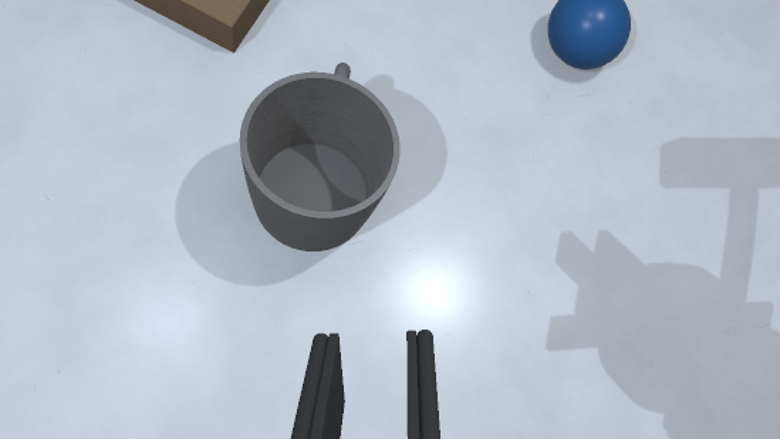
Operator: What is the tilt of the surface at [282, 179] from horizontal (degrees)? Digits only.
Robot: 0
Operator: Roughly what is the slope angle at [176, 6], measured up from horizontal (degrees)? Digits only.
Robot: 89
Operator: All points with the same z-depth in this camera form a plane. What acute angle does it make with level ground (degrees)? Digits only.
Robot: 21
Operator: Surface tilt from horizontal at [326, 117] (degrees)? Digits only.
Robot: 86
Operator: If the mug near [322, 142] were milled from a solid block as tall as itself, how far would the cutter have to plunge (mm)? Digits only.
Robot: 86
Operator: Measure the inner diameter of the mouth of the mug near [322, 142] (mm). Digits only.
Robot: 88
